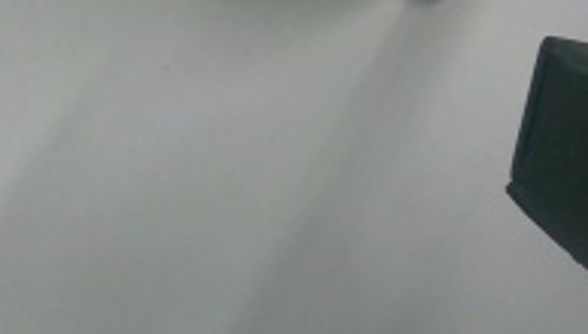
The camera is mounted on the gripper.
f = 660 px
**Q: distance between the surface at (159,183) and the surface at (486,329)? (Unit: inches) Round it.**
3 inches.

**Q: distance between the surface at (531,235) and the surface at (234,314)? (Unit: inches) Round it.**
3 inches.

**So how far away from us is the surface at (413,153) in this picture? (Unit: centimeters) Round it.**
17 centimeters.

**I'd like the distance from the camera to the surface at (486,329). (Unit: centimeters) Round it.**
15 centimeters.

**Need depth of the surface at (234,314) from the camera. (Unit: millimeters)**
152 millimeters.

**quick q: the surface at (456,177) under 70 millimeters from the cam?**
Nope.

